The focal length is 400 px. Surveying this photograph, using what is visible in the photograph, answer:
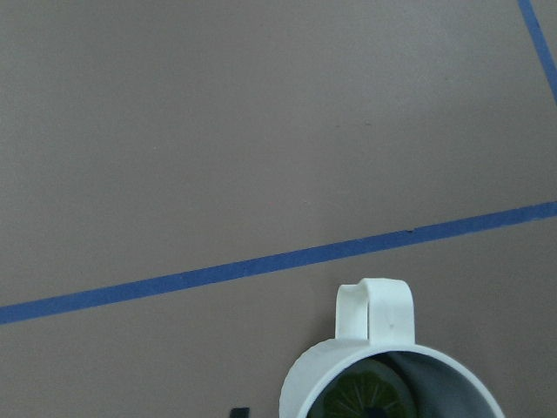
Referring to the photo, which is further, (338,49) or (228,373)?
(338,49)

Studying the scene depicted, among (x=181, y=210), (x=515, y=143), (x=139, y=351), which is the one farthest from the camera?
(x=515, y=143)

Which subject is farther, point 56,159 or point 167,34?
point 167,34

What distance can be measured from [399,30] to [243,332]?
23.6 cm

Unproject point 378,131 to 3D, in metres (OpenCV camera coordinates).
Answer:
(0.067, -0.054, 0.275)

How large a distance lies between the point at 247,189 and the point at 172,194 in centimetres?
4.7

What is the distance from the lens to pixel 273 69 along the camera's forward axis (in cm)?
28.1

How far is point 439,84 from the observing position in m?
0.285

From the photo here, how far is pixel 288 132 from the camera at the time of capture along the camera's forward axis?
27.1 centimetres

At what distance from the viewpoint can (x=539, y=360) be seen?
24.5 cm

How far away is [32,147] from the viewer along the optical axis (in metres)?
0.259

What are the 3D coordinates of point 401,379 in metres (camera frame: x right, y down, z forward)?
(0.066, 0.091, 0.219)

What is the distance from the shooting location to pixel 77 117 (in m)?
0.265

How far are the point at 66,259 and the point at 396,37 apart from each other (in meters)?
0.268

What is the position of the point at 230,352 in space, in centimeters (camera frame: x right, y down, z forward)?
(-2.9, 8.2, 23.7)

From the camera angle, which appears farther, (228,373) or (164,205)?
(164,205)

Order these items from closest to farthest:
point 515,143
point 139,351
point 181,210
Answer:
point 139,351, point 181,210, point 515,143

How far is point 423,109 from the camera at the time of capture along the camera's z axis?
0.280 metres

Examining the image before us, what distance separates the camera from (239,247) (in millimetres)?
251

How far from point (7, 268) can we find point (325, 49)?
9.85 inches

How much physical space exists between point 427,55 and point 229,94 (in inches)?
5.71

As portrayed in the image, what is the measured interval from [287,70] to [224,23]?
5.8 centimetres

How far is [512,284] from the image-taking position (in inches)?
10.05
